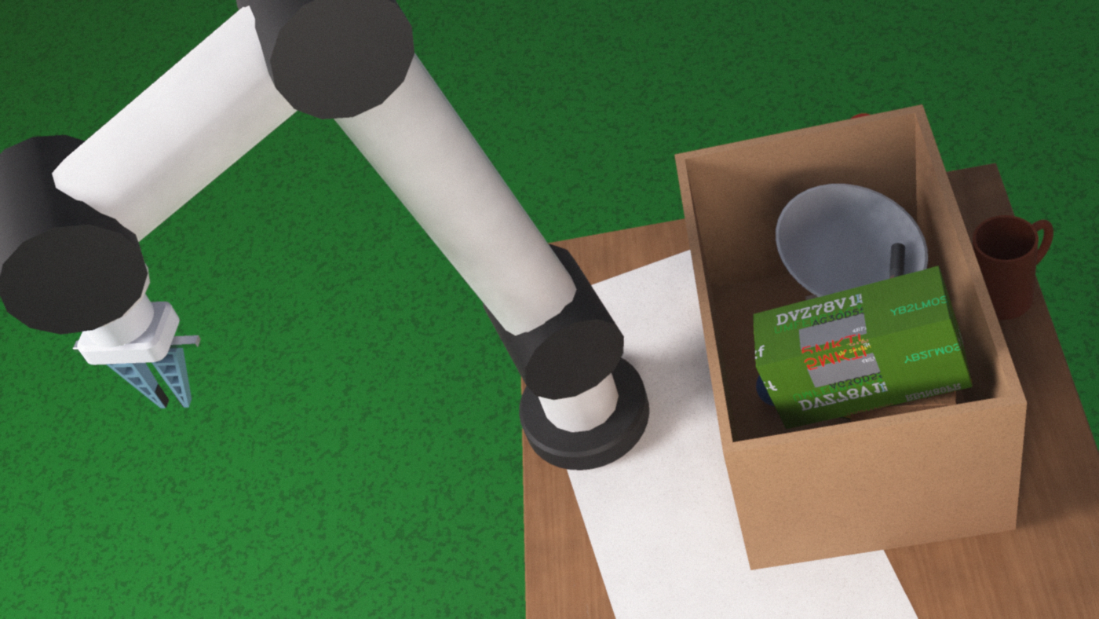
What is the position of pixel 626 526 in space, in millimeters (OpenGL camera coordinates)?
(81, -229, -1375)

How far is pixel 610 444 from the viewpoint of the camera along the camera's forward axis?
140.3cm

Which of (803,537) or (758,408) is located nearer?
(803,537)

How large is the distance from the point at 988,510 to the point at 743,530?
0.23m

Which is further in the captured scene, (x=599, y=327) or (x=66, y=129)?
(x=66, y=129)

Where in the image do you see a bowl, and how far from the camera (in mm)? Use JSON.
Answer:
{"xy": [845, 238], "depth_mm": 1358}

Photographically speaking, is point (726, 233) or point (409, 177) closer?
point (409, 177)

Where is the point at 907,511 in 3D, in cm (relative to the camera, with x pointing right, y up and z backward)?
(34.0, -19.2, -123.8)

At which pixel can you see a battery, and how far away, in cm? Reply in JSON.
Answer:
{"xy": [897, 260], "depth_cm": 131.7}

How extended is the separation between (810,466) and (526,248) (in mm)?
324

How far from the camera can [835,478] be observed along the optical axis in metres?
1.19

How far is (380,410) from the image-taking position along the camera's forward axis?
9.061 feet

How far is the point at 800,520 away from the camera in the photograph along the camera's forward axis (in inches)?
48.82

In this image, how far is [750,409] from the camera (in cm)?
142.7

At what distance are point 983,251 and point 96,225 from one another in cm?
93.1

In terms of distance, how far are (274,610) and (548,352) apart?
145.0cm

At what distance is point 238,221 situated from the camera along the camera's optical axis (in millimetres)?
3239

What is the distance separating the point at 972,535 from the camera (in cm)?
127.9

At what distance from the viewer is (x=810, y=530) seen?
1.26m
